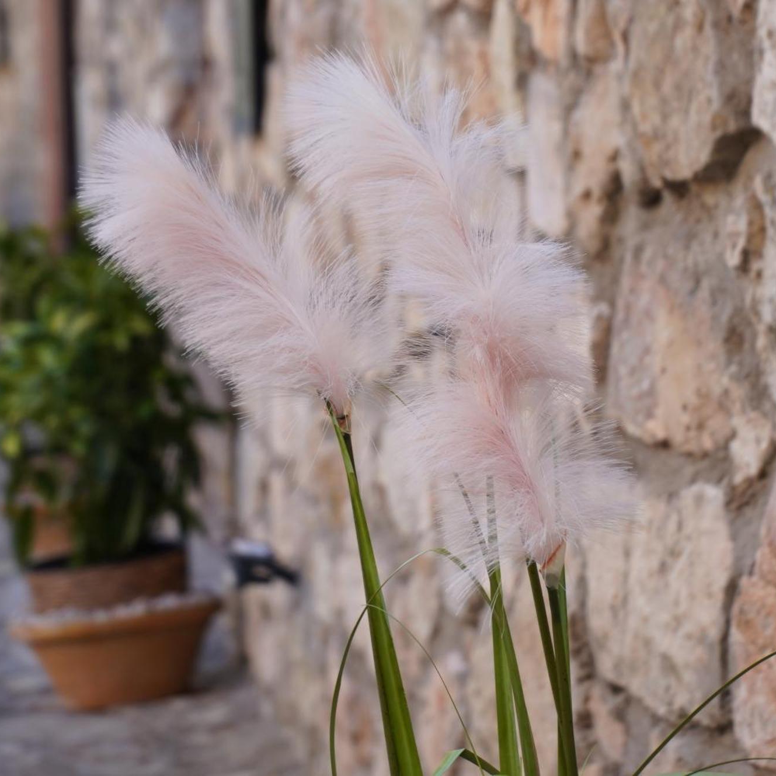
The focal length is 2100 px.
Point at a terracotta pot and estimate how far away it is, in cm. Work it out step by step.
Position in the image: (118, 654)
Endpoints: (41, 664), (199, 640)
Size in pixels = sqrt((199 - 41)^2 + (664 - 640)^2) = 160 px
Real size ≈ 31.0 cm
Distance from the camera = focal length * real size / size in pixels = 2100 * 31.0 / 160 = 406.9 cm
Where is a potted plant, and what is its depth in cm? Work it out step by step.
Position in the image: (93, 471)
Endpoints: (37, 229), (132, 699)
Size in pixels = sqrt((132 - 37)^2 + (699 - 229)^2) = 480 px
Real size ≈ 95.4 cm
Distance from the camera = focal length * real size / size in pixels = 2100 * 95.4 / 480 = 417.4 cm
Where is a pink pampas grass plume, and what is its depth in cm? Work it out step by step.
Position in the image: (468, 304)
Endpoints: (342, 56), (562, 556)
Size in pixels = sqrt((562 - 342)^2 + (556 - 56)^2) = 546 px
Real size ≈ 38.9 cm
Distance from the camera = focal length * real size / size in pixels = 2100 * 38.9 / 546 = 149.6 cm
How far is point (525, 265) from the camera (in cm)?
147.5
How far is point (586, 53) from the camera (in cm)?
216.5
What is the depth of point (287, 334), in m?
1.499
